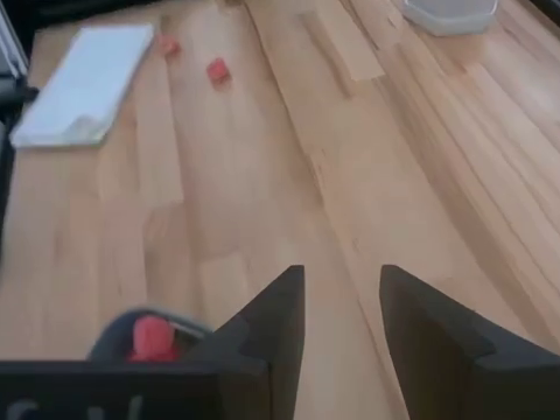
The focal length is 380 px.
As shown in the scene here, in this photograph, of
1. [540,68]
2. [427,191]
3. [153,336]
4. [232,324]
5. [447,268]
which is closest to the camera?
[232,324]

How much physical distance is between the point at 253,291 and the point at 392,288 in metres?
0.27

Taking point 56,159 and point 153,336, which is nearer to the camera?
point 153,336

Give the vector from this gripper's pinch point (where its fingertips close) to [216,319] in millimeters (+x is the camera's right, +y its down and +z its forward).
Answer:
(-76, 79, 236)

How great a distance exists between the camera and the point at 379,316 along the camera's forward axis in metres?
0.32

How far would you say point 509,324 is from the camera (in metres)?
0.30

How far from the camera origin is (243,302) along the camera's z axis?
348 millimetres

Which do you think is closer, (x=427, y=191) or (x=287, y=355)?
(x=287, y=355)

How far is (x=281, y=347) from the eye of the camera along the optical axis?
0.07 m

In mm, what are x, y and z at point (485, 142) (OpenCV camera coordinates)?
(227, -74, 397)

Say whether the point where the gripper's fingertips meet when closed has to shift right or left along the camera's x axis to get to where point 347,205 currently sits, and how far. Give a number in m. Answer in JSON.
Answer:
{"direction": "right", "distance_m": 0.049}

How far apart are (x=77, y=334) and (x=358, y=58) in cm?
45.0

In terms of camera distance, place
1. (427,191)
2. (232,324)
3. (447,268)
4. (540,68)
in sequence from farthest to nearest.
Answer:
(540,68), (427,191), (447,268), (232,324)

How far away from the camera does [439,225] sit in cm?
35.6

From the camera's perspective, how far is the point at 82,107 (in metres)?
0.51

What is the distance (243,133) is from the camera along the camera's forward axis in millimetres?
458

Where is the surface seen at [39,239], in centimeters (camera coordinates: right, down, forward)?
(-25.3, 3.2, 42.1)

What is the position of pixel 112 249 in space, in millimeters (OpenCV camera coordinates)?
(-169, 40, 400)

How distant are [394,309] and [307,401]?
0.796ft

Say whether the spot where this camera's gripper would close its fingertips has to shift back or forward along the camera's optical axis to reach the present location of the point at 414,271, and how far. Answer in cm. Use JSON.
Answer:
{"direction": "forward", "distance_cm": 22.9}

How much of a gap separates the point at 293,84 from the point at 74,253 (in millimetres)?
320

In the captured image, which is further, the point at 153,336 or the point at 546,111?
the point at 546,111

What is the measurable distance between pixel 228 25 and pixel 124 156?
267 mm

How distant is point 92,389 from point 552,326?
0.36 meters

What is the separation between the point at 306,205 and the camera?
391mm

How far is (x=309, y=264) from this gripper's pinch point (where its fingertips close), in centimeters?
25.1

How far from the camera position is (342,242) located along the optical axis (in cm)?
36.3
